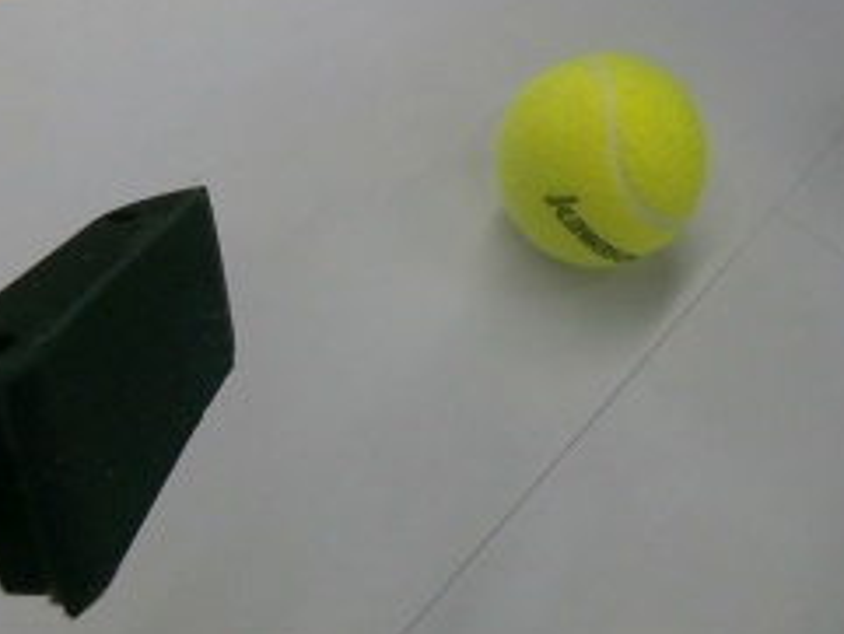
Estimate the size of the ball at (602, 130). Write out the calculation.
Physical size ~ 6.2 cm
Edges: (602, 54), (602, 264)
Size in the image = 264 - 54 = 210 px
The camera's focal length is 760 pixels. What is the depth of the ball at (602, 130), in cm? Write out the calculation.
Distance from the camera = focal length * physical size / size in the image = 760 * 6.2 / 210 = 22.4 cm
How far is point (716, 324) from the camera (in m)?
0.252
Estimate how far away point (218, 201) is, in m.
0.258
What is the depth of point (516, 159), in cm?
22.5
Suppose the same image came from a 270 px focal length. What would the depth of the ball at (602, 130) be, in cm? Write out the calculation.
Distance from the camera = focal length * physical size / size in the image = 270 * 6.2 / 210 = 8.0 cm
